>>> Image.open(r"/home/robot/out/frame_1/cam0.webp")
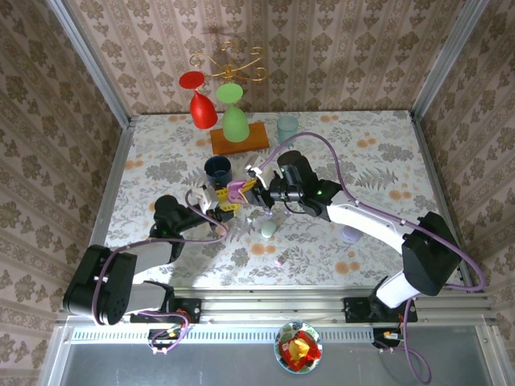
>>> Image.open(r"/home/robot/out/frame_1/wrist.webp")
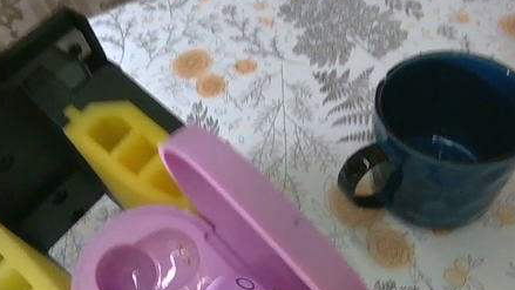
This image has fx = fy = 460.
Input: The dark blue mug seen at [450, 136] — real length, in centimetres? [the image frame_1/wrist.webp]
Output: About 11.5 cm.
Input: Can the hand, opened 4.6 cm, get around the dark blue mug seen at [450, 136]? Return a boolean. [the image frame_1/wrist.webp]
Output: False
